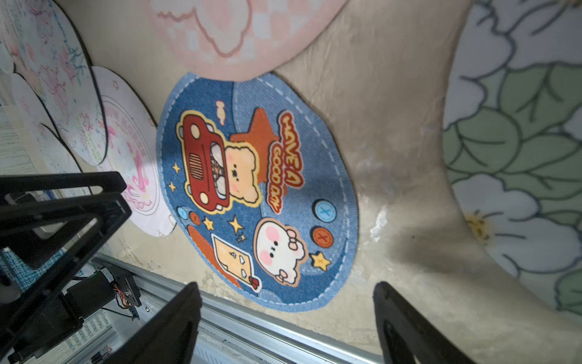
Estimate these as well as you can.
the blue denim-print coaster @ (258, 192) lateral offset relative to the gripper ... 0.9 inches left
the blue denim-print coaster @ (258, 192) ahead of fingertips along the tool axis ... 2.5 inches
